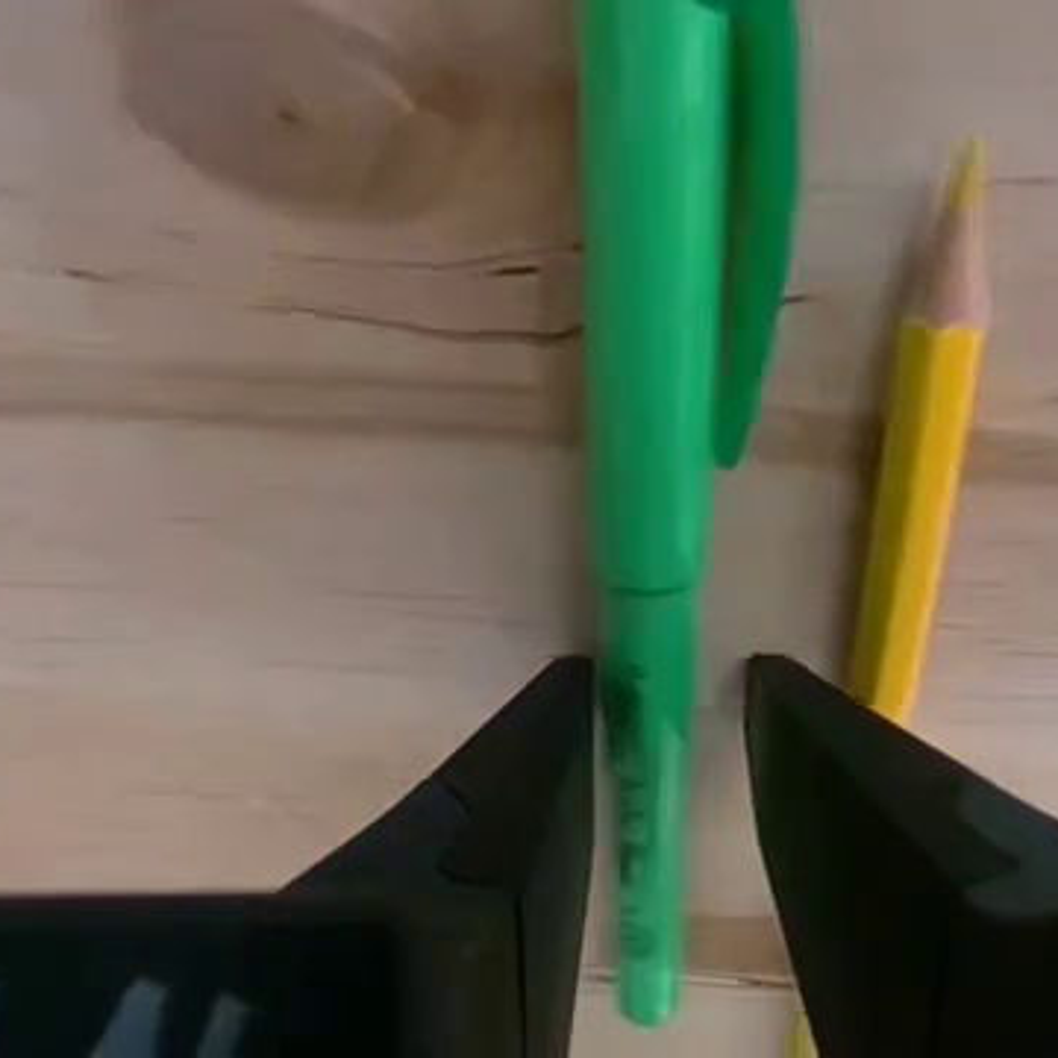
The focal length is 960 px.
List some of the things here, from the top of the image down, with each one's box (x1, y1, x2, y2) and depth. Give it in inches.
1. green pen: [579, 0, 799, 1026], 2.9 in
2. yellow pencil: [846, 138, 987, 723], 3.4 in

